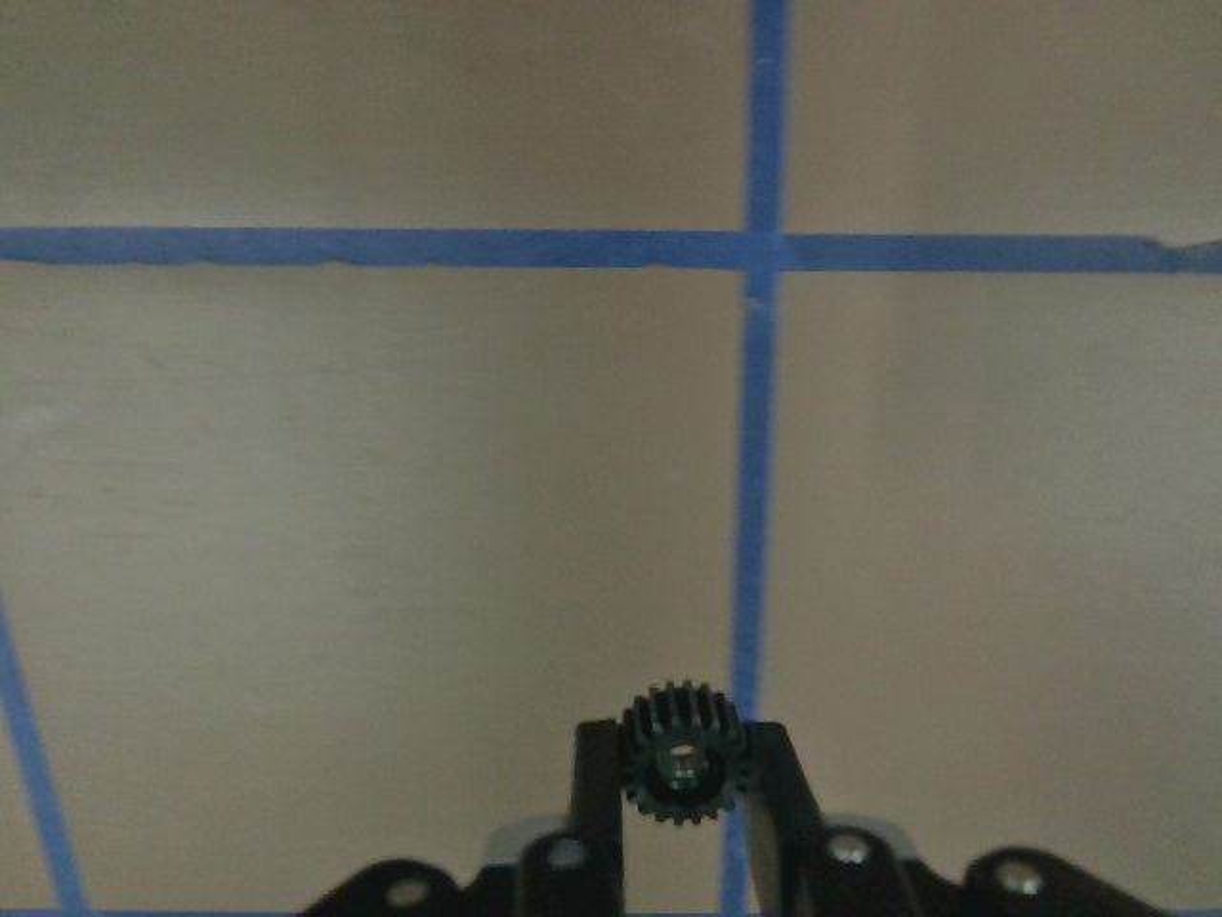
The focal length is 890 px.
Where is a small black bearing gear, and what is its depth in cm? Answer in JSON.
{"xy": [680, 734], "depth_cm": 13.9}
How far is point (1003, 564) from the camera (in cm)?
27.4
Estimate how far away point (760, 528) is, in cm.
27.0
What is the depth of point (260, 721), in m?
0.29
